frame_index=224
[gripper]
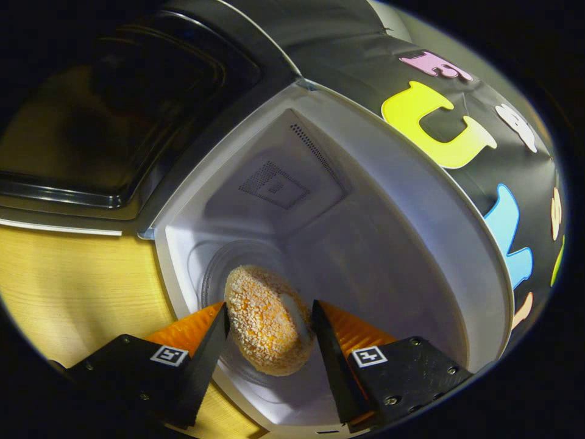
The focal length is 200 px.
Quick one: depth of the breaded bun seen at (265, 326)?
approximately 0.101 m
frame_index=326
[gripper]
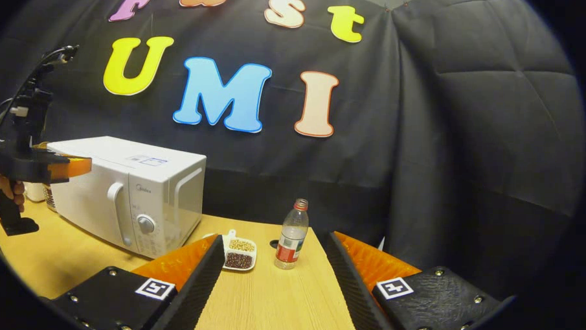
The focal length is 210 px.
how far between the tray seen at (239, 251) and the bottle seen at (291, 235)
approximately 0.164 m
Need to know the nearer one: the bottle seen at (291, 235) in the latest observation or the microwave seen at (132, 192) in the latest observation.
the microwave
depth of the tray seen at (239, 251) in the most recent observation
approximately 0.485 m
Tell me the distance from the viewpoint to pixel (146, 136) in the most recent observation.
approximately 0.661 m
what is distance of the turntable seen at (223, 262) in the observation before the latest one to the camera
approximately 0.190 m
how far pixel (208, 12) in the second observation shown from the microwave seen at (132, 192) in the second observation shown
approximately 0.870 m
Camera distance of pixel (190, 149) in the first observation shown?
approximately 0.125 m
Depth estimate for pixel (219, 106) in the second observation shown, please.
approximately 0.698 m
